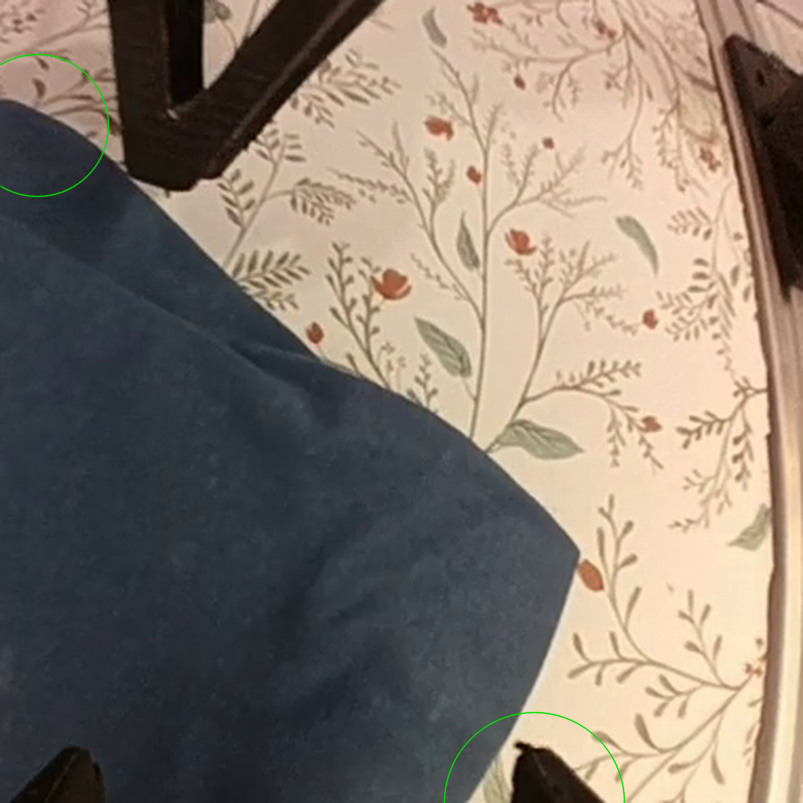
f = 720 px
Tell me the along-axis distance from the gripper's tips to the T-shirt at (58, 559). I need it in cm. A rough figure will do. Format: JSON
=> {"answer_cm": 7}
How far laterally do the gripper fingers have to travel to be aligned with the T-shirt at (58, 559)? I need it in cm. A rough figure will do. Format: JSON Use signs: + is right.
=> {"right_cm": -6}
